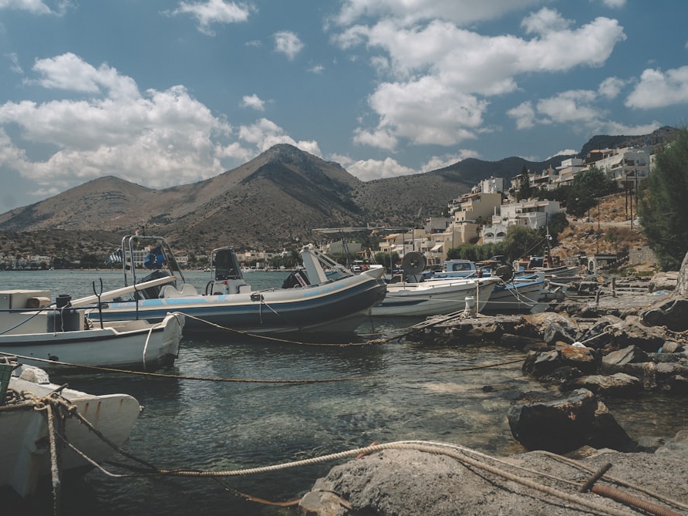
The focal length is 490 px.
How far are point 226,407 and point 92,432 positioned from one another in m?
4.70

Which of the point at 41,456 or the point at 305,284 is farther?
the point at 305,284

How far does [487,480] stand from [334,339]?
15.6 meters

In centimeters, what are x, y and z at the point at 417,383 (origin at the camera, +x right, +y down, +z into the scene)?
(185, 317, 1228)

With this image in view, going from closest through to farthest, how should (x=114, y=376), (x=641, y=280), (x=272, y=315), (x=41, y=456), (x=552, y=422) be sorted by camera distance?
(x=41, y=456) → (x=552, y=422) → (x=114, y=376) → (x=272, y=315) → (x=641, y=280)

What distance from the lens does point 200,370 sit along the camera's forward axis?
589 inches

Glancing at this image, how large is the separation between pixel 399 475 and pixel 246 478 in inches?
131

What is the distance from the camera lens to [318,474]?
6.93m

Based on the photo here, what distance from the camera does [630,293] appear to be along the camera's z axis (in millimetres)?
31436

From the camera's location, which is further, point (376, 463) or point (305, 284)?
point (305, 284)

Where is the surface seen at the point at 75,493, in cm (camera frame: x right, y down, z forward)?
(-346, 304, 630)

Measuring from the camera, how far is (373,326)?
23967 millimetres

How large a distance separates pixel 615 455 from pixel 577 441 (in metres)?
1.75

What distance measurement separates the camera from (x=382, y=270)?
2577cm

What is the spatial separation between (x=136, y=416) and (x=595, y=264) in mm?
63403

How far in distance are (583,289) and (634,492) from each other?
3980 cm

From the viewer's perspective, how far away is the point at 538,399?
32.8ft

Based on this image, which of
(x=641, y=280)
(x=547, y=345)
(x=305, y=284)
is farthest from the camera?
(x=641, y=280)

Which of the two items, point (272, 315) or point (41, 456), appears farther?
point (272, 315)

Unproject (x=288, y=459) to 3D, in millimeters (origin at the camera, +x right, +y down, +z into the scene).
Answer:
(-861, 3103, 7518)

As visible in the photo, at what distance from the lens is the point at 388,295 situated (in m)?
28.2

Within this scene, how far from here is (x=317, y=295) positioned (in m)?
19.3

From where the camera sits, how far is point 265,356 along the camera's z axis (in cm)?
1720
